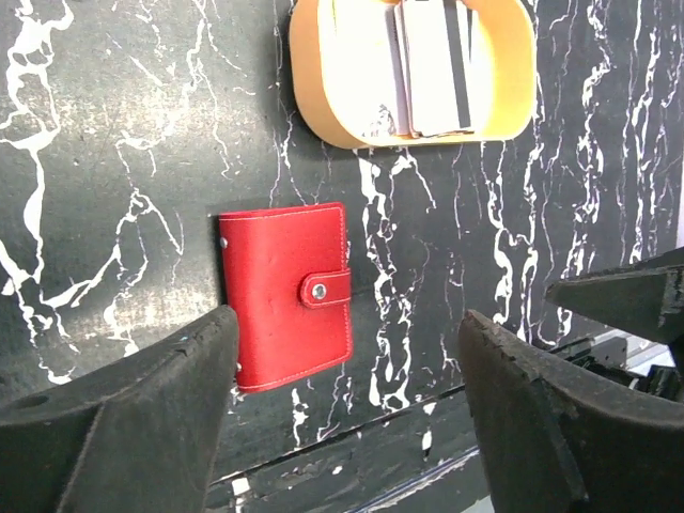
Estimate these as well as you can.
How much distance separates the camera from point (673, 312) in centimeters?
23.0
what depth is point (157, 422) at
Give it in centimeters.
9.0
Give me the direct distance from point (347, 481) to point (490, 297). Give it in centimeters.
19.5
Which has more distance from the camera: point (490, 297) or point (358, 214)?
point (490, 297)
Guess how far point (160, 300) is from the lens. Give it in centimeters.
25.3
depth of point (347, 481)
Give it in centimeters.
34.4
